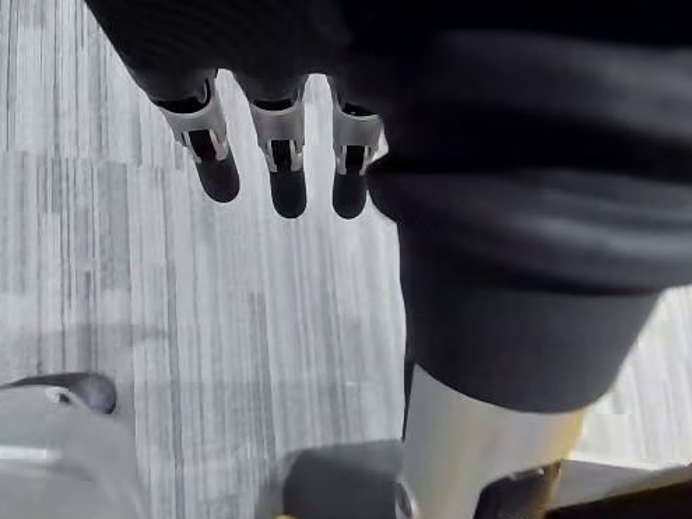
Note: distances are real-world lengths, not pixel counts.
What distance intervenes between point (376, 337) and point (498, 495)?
523mm

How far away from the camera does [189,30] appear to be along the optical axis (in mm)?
71

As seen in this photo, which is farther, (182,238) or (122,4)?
(182,238)

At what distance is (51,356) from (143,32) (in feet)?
1.786

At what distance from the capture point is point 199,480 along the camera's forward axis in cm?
53.2

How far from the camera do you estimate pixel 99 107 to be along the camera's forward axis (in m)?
0.571

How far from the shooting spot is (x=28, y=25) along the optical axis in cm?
56.0

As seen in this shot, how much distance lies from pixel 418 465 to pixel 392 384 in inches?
20.76

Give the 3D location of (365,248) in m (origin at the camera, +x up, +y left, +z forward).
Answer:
(0.017, -0.031, 0.672)

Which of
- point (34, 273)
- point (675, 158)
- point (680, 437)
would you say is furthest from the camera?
point (680, 437)

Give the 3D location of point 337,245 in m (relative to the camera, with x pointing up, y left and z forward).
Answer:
(0.021, 0.013, 0.655)

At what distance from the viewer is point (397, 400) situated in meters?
0.652

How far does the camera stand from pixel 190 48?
0.077 meters

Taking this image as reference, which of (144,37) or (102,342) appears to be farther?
(102,342)

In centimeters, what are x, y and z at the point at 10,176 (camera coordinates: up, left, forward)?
(9.6, 39.3, 52.3)

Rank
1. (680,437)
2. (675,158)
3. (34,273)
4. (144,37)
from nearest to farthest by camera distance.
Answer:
1. (675,158)
2. (144,37)
3. (34,273)
4. (680,437)

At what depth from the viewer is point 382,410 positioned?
25.08 inches

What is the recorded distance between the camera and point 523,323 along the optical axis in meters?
0.069

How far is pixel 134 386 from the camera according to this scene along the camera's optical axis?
526 millimetres

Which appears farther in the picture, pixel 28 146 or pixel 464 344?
pixel 28 146

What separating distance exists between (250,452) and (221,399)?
0.081 m

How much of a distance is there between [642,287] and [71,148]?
63.9 centimetres

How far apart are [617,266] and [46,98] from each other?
672 mm
